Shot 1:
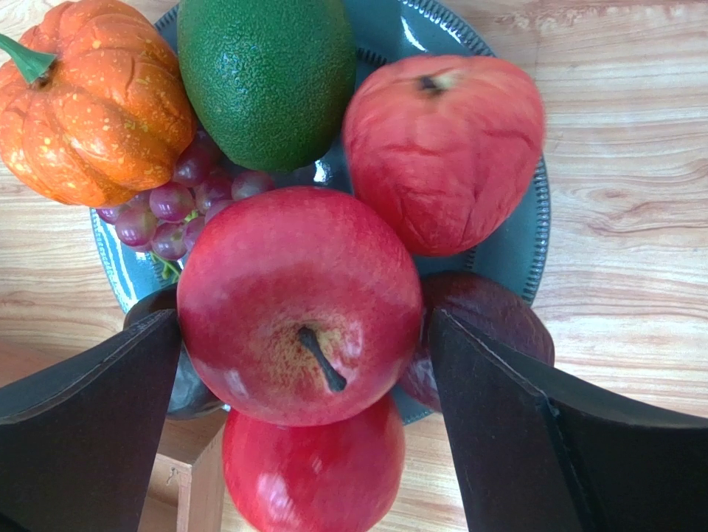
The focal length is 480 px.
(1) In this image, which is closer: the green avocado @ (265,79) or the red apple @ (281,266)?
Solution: the red apple
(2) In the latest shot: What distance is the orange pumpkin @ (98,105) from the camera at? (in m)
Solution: 0.152m
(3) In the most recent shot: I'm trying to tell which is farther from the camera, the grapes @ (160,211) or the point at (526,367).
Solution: the grapes @ (160,211)
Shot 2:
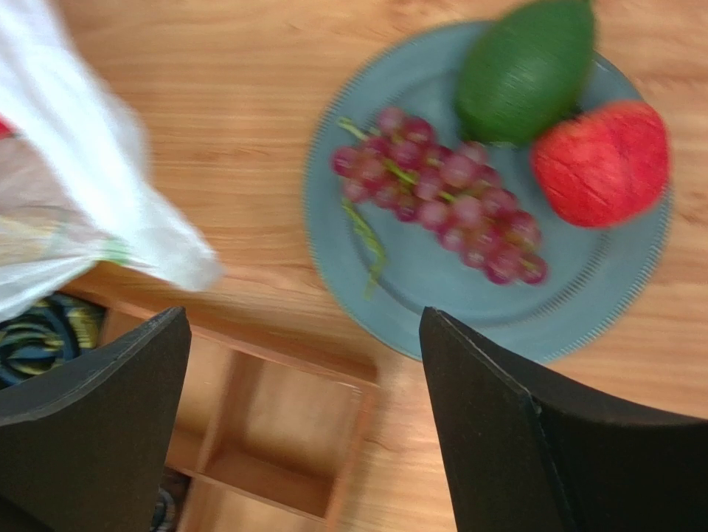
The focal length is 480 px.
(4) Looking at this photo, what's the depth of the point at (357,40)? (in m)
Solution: 0.330m
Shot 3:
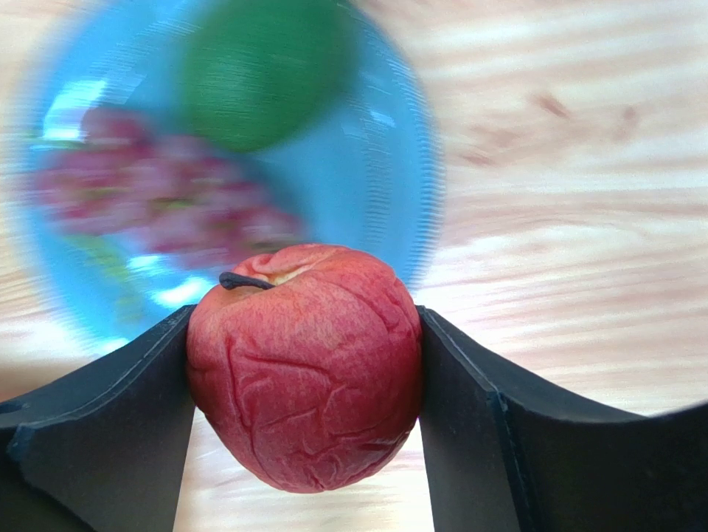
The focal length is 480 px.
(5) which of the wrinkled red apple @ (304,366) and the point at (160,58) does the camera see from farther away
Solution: the point at (160,58)
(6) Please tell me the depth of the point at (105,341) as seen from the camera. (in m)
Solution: 0.274m
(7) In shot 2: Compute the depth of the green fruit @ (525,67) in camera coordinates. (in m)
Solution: 0.252m
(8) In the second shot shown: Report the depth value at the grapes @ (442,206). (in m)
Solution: 0.280m
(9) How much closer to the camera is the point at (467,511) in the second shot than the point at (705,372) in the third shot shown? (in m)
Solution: 0.169m
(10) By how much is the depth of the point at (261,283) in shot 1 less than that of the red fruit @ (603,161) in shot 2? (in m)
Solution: 0.127m
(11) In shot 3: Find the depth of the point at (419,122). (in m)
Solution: 0.242m
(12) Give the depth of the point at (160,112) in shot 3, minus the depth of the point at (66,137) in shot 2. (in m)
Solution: 0.086m
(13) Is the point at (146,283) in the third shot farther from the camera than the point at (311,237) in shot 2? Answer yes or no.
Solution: no
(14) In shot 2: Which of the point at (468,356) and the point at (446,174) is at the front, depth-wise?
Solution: the point at (468,356)
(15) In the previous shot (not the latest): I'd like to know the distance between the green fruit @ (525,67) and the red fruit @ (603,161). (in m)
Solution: 0.062m
